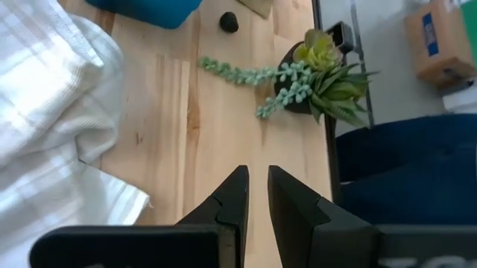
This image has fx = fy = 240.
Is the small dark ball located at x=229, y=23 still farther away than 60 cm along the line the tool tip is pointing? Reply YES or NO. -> NO
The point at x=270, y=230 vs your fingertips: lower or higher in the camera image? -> lower
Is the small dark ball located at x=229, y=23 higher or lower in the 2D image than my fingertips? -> higher
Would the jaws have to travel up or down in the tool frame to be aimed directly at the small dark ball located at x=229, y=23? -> up
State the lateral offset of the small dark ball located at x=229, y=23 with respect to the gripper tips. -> left 2.6 cm
